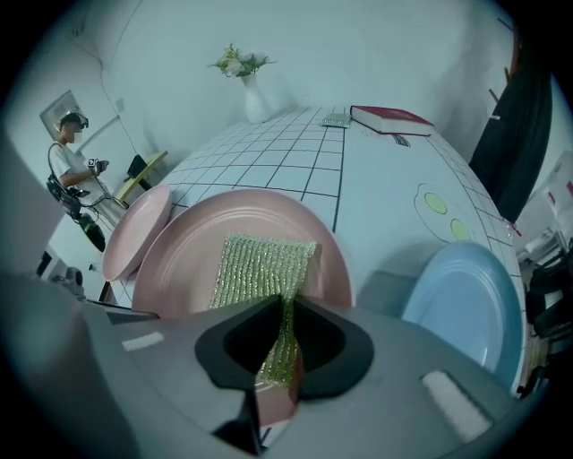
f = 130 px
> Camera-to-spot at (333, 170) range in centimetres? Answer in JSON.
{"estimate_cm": 21.7}
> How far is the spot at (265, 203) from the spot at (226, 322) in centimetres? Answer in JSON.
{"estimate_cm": 12.8}
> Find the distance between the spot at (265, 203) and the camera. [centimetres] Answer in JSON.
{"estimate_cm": 15.9}
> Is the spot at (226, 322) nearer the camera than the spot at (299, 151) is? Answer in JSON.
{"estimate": true}
